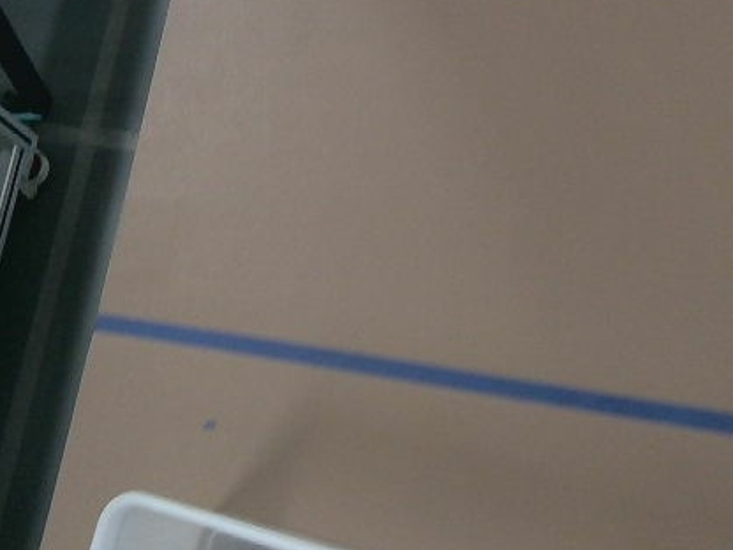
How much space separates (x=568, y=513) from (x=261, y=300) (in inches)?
7.33

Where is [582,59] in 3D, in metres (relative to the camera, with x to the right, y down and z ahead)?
(0.114, -0.115, 0.446)

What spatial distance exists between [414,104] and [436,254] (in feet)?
0.28

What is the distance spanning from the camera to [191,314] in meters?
0.44

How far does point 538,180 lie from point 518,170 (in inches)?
0.45

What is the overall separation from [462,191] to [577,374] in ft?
0.36

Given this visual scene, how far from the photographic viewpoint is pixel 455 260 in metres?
0.43

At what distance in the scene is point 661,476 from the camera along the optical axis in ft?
1.28

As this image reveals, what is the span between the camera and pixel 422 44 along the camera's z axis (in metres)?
0.46

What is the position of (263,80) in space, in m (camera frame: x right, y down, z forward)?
(-0.059, -0.112, 0.470)

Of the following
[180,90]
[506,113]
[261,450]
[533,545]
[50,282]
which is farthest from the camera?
[50,282]

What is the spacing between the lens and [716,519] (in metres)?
0.38

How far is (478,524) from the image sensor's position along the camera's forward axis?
39.5 centimetres

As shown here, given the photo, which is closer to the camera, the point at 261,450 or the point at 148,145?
the point at 261,450

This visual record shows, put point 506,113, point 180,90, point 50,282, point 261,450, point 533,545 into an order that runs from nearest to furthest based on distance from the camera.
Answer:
point 533,545
point 261,450
point 506,113
point 180,90
point 50,282

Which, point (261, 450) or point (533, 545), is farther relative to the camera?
point (261, 450)

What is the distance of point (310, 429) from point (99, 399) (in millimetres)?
118

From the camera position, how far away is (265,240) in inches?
17.54

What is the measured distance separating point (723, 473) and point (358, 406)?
17.2cm

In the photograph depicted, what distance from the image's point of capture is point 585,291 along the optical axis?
0.42m

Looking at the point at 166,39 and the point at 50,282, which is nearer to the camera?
the point at 166,39

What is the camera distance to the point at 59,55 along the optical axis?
153.0cm

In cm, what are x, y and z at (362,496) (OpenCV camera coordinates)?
(-0.2, 11.0, 40.6)
